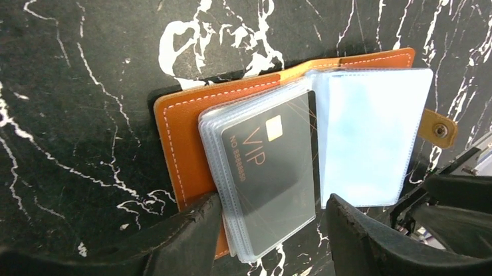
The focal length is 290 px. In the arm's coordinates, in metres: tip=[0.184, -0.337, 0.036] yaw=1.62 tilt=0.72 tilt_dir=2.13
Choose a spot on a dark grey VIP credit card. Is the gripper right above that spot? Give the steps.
Dark grey VIP credit card: at (268, 166)
Where the gripper would land: (268, 193)
Offset right in the image ≈ 0.001 m
Offset up in the image ≈ 0.016 m
Image right, in the arm's axes = (cos(yaw), sin(yaw)) = (cos(1.62), sin(1.62)) = (-0.049, 0.999)
Image up, in the arm's axes = (-sin(yaw), cos(yaw)) = (-0.999, -0.049)
Move = offset right × image right + offset up × image up = 0.001 × (-0.049, 0.999) + 0.016 × (-0.999, -0.049) = (-0.016, 0.000) m
Target = tip + move = (0.184, -0.337) + (-0.016, 0.000) = (0.168, -0.337) m
Distance to move = √((-0.016)² + 0.000²) = 0.016 m
Lined up (within 0.02 m)? 0.016 < 0.02, so yes
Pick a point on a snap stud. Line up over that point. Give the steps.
Snap stud: at (439, 131)
Where the gripper would land: (268, 193)
Offset right in the image ≈ 0.132 m
Offset up in the image ≈ 0.006 m
Image right, in the arm's axes = (cos(yaw), sin(yaw)) = (cos(1.62), sin(1.62)) = (-0.049, 0.999)
Image up, in the arm's axes = (-sin(yaw), cos(yaw)) = (-0.999, -0.049)
Move = offset right × image right + offset up × image up = 0.132 × (-0.049, 0.999) + 0.006 × (-0.999, -0.049) = (-0.012, 0.132) m
Target = tip + move = (0.184, -0.337) + (-0.012, 0.132) = (0.172, -0.205) m
Distance to move = √((-0.012)² + 0.132²) = 0.133 m
Lined up to begin with (within 0.02 m)? 0.133 ≥ 0.02, so no
